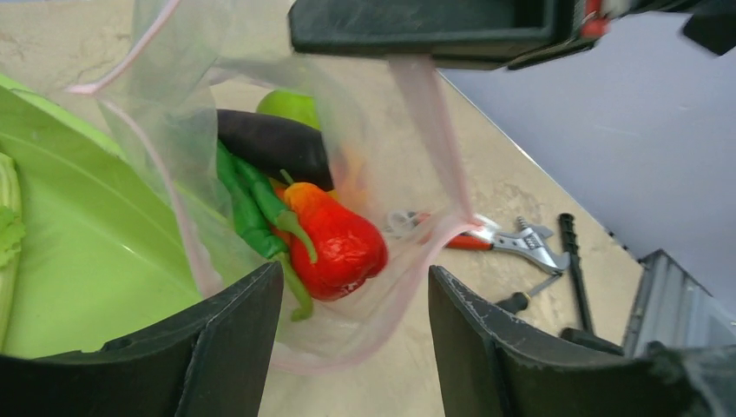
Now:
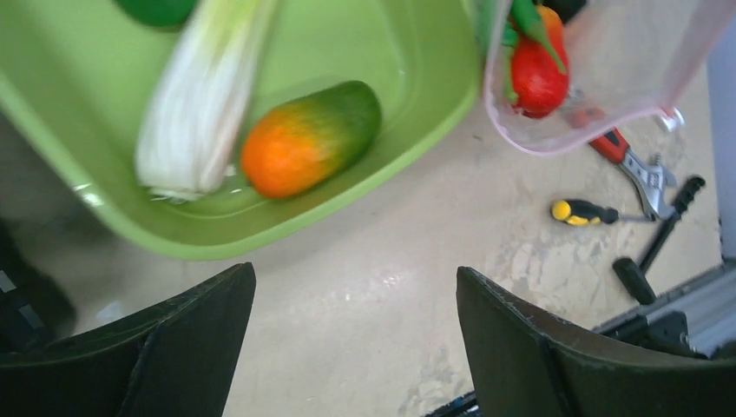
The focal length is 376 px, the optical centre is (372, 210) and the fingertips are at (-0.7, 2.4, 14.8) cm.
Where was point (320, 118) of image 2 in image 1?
out of view
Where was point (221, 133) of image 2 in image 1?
out of view
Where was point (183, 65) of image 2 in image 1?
out of view
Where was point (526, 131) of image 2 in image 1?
[352, 317]
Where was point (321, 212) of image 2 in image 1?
out of view
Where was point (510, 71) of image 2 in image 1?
[295, 274]
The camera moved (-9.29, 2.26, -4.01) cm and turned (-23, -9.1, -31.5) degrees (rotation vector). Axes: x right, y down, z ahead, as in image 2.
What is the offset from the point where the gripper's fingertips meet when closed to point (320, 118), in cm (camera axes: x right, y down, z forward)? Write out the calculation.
Match in image 1: out of view, so can't triangulate
Estimated depth ≈ 25.4 cm
Right of the camera = (x - centre x) * depth / focal length = (320 - 372) * 25.4 / 376 = -3.5 cm
Down from the camera = (y - centre y) * depth / focal length = (118 - 210) * 25.4 / 376 = -6.2 cm
Offset = (right, down, depth) - fingertips = (-3.5, -6.2, 25.4) - (-0.7, 2.4, 14.8) = (-2.8, -8.6, 10.6) cm
Would closing now pinch that exact spot? no
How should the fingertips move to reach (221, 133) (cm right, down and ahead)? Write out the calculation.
Match in image 1: out of view, so can't triangulate
Estimated depth ≈ 24.6 cm
Right of the camera = (x - centre x) * depth / focal length = (221 - 372) * 24.6 / 376 = -9.9 cm
Down from the camera = (y - centre y) * depth / focal length = (133 - 210) * 24.6 / 376 = -5.0 cm
Offset = (right, down, depth) - fingertips = (-9.9, -5.0, 24.6) - (-0.7, 2.4, 14.8) = (-9.2, -7.4, 9.8) cm
Would closing now pinch that exact spot? no
